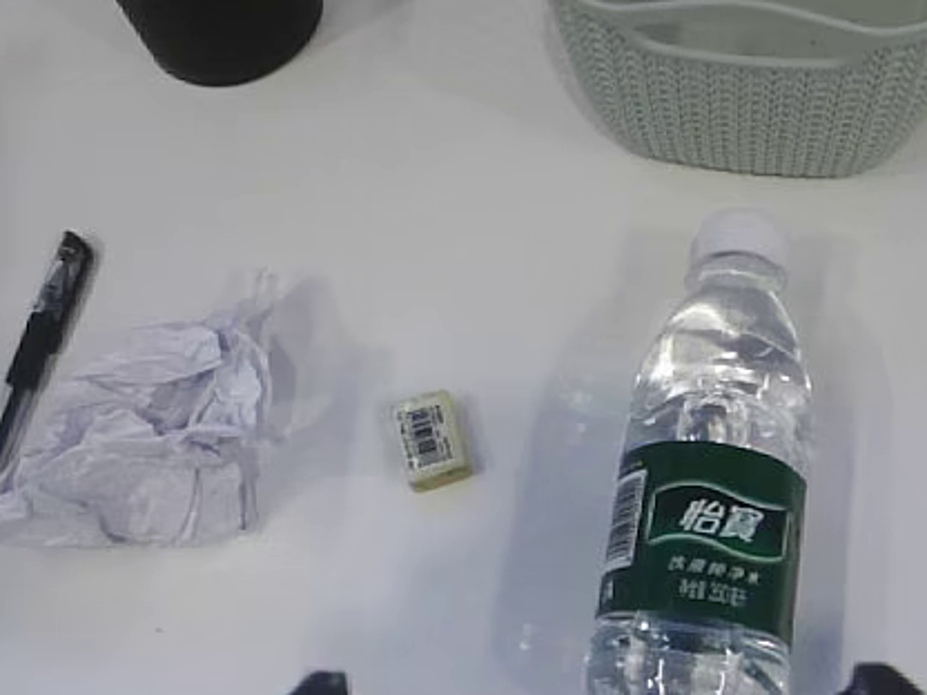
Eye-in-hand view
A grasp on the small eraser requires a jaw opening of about 21 mm.
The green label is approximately 56 mm in width.
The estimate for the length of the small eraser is 34 mm.
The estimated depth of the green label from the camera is 315 mm.
